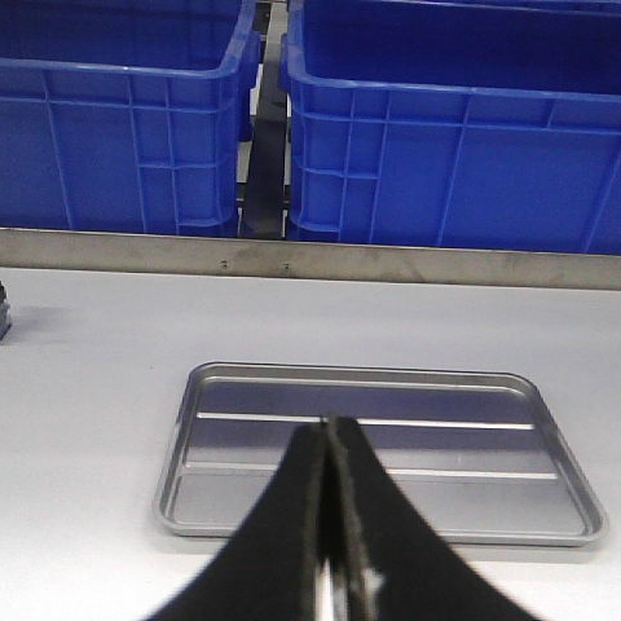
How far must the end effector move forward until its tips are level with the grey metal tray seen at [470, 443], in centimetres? 24.3
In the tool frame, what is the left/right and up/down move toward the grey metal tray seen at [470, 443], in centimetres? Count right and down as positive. (9.1, 15.4)
